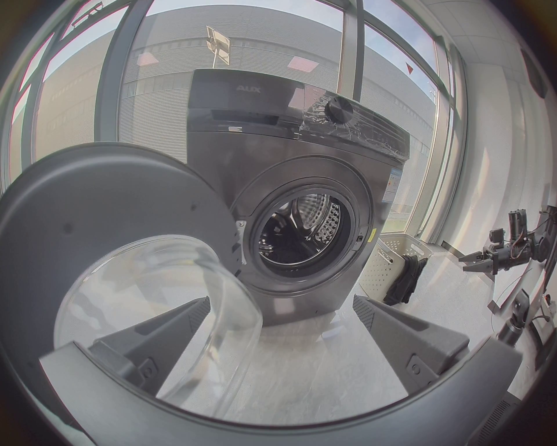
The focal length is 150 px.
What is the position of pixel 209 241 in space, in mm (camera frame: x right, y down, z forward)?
(-104, 28, 218)

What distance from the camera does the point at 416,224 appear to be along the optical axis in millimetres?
1521

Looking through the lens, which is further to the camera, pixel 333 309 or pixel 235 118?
pixel 333 309

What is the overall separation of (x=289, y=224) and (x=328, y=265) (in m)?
0.30

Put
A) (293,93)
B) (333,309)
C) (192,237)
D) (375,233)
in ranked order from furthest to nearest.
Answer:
1. (333,309)
2. (375,233)
3. (293,93)
4. (192,237)

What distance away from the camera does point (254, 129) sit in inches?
9.90

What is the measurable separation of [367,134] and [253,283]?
1.698 ft

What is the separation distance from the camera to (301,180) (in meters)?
0.33

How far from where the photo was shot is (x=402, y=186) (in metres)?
1.32

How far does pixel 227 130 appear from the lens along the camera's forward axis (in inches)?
9.48

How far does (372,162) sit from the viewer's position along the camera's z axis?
1.116ft

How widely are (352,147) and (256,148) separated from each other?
0.22 meters

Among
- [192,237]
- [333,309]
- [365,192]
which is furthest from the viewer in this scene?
[333,309]

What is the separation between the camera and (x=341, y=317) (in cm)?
66.9

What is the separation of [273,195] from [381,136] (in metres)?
0.32

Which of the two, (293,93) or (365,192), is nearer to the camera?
(293,93)

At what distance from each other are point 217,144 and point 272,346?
28.39 inches

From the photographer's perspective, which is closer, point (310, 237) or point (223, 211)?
point (223, 211)

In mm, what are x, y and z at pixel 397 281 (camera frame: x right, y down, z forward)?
(595, 293, 597)

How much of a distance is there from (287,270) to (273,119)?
17.78 inches

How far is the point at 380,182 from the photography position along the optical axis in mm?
378

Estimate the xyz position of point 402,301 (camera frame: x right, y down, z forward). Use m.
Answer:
(0.784, 0.495, 0.704)

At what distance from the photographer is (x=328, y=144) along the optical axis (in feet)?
0.97
